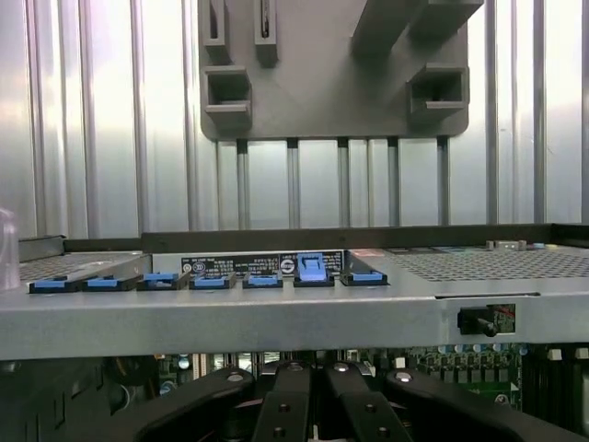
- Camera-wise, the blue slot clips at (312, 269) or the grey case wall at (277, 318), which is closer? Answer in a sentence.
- The grey case wall is nearer.
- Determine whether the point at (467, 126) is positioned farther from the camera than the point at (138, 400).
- Yep.
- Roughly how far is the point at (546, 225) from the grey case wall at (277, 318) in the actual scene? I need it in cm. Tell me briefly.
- roughly 25.5 cm
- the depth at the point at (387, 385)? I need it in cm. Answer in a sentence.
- The depth is 9.7 cm.
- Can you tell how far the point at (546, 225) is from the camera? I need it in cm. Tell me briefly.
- 27.5 cm, roughly.
